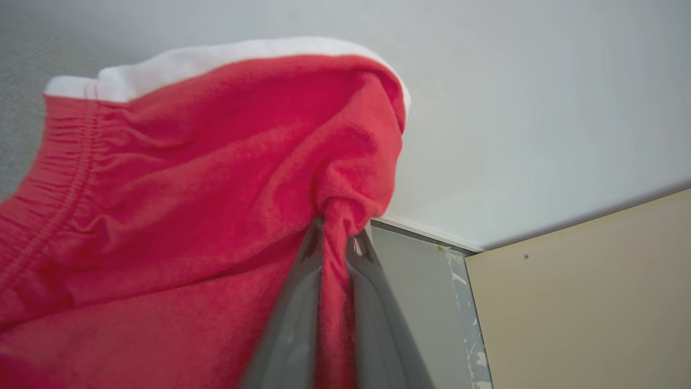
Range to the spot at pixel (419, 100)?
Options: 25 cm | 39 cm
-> 39 cm
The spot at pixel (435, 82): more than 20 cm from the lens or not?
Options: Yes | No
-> Yes
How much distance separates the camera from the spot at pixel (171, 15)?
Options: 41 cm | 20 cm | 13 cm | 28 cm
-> 28 cm
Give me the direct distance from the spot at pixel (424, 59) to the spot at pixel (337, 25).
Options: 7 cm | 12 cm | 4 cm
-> 12 cm
